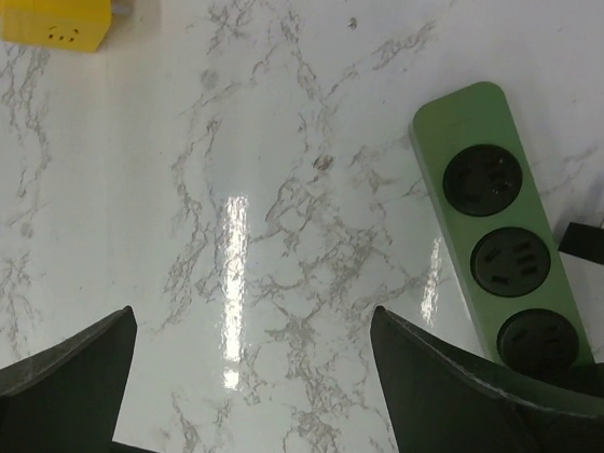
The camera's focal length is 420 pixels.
| the green socket strip at (468, 148) distance from lens (cm) | 21.5 |
| the green socket strip at (468, 148) span (cm) | 15.2 |
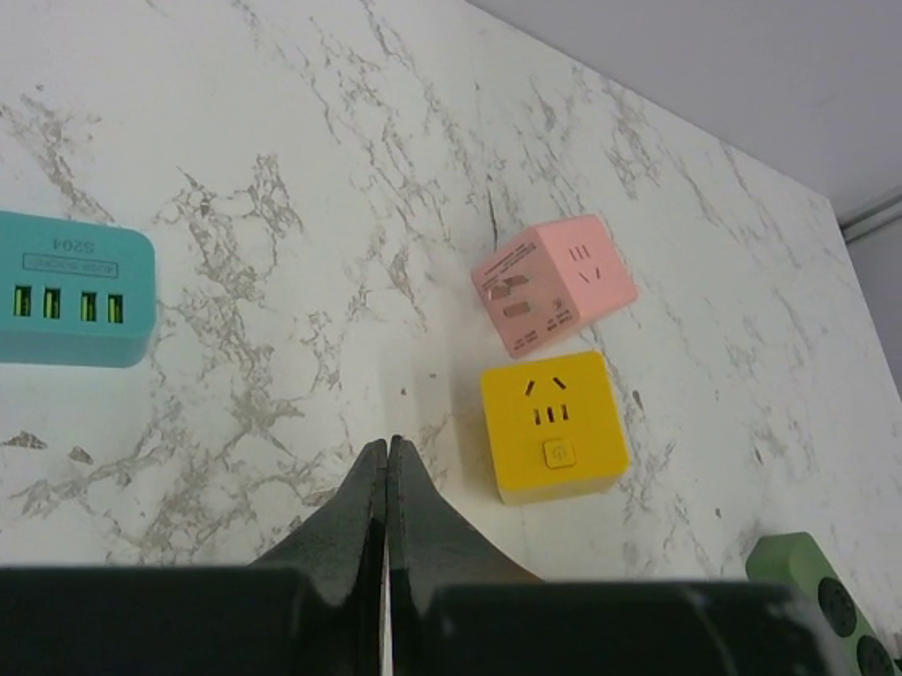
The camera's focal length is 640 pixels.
| the green socket strip at (789, 559) distance from lens (cm) | 40.1 |
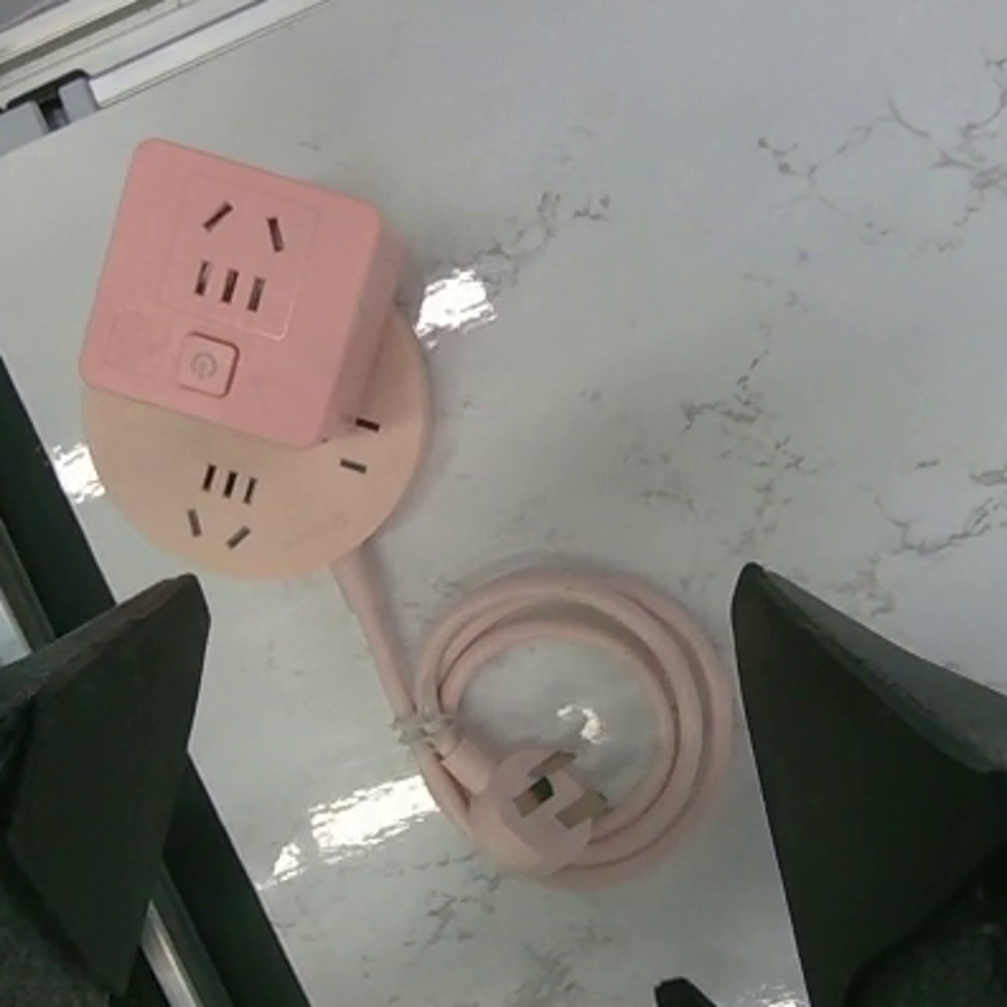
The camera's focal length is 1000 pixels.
| the plug at (537, 807) distance from lens (cm) | 30.6 |
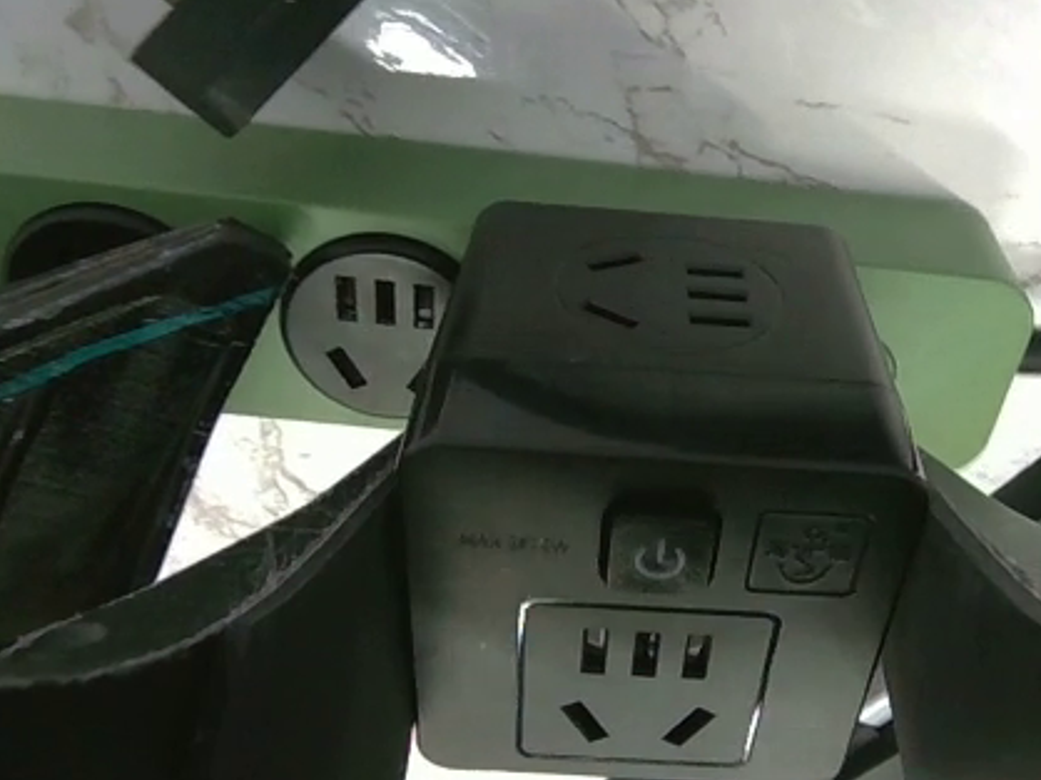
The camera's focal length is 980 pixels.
| the black cube adapter at (661, 489) distance from lens (cm) | 10.7 |
